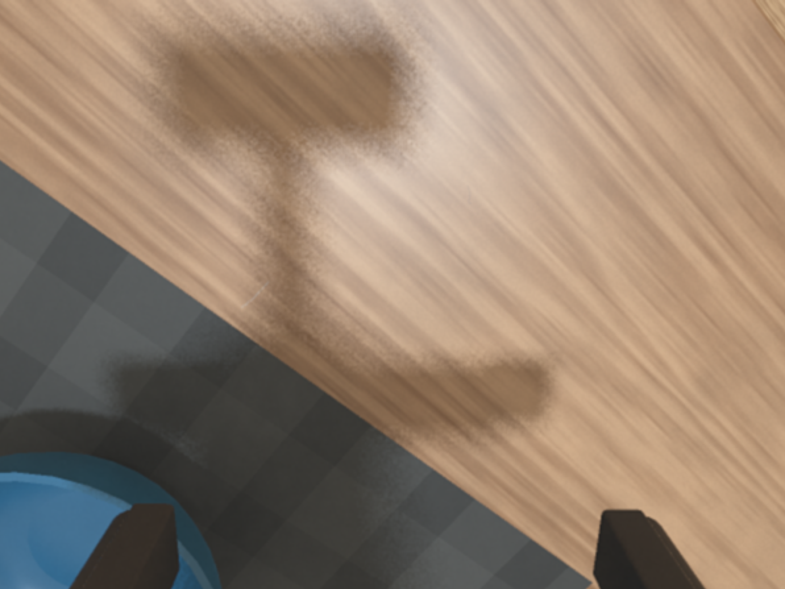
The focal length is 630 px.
> In image space from the wrist cam, does the gripper go up or down toward pixel (642, 12)?
up
> Must the end effector translate rightward to align with the bowl near (53, 536)?
No.
> For alignment with pixel (642, 12), would you move the gripper left or right?
right
> What is the depth gap between the gripper fingertips and pixel (535, 164), along the approach direction only, in mm? A rough figure will do. Just the number.
105
> How far must the fingertips go to be at pixel (163, 468), in mm? A rough figure will do. Just the number.
139
> In the gripper's frame of reference, is pixel (535, 164) up or down from the jaws' axis, and how much, in mm? A rough figure will do. Just the number. Positive means down.
-75
> How far should you strafe to line up with pixel (535, 164), in mm? A rough figure will do. Just the number. Use signs: + is right.
53
